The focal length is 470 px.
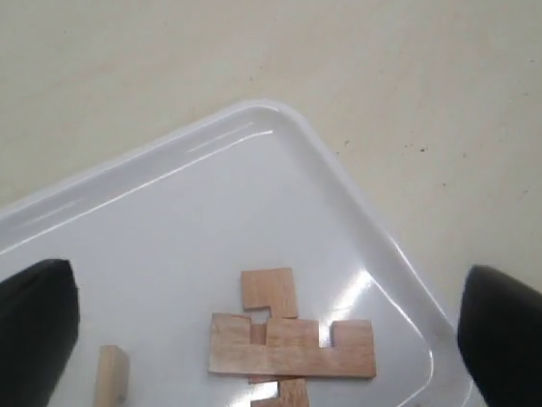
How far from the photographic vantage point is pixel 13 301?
93 millimetres

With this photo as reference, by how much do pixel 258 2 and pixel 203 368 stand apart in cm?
24.2

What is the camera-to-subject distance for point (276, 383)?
21.6 cm

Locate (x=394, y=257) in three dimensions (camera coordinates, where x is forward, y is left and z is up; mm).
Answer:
(238, -62, -27)

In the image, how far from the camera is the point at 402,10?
328mm

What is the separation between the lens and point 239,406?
21.2 cm

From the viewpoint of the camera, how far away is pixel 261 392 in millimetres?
214

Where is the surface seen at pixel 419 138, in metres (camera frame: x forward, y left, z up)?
(0.278, -0.087, 0.038)

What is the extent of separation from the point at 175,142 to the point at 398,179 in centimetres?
12.7

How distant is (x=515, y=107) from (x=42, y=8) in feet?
1.032

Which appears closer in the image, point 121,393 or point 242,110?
point 121,393

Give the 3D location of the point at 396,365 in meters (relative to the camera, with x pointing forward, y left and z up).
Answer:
(0.219, -0.057, -0.074)

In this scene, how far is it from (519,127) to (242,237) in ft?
0.584

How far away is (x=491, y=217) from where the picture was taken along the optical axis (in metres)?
0.255

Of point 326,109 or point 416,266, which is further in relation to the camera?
point 326,109

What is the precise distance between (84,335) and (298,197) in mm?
124

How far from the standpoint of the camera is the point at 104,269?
23.9cm

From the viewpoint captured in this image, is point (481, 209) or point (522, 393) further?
point (481, 209)

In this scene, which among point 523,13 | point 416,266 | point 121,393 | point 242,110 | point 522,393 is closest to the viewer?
point 522,393

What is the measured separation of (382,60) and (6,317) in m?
0.272

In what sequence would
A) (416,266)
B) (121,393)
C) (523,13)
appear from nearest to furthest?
(121,393) → (416,266) → (523,13)

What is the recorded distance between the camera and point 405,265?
9.24 inches

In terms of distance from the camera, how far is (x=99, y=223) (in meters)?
0.251
